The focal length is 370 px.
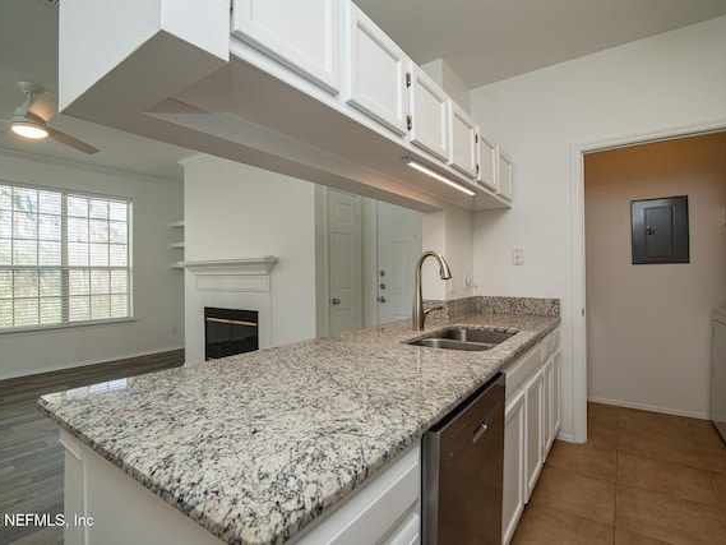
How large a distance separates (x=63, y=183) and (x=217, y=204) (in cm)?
227

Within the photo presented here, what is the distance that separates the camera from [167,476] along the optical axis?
0.58m

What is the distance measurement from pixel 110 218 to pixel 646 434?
6.53 meters

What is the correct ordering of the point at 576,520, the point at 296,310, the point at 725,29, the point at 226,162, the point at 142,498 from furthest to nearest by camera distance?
the point at 226,162
the point at 296,310
the point at 725,29
the point at 576,520
the point at 142,498

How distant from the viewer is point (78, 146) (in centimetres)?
284

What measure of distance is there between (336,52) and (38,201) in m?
5.38

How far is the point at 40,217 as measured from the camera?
4625 mm

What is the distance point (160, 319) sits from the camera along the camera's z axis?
5.69 meters

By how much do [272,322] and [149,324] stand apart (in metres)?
3.01

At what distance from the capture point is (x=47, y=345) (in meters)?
4.63

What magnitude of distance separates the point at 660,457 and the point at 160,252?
626 centimetres

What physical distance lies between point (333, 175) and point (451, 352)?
86 centimetres

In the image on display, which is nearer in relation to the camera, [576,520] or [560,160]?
[576,520]

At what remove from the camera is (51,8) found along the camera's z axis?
2016 mm

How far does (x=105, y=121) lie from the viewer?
0.98 m

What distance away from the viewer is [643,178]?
123 inches

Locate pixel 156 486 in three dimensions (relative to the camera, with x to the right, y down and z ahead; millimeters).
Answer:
(-321, 333, 566)

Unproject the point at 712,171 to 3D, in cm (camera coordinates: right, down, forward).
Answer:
(271, -78, 285)

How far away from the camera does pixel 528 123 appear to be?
2.71 m

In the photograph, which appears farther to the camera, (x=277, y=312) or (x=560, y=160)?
(x=277, y=312)

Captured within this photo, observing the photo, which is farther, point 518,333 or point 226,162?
point 226,162

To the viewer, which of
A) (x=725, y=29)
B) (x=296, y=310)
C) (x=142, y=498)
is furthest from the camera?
(x=296, y=310)

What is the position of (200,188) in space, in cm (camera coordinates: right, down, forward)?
(-203, -105, 457)
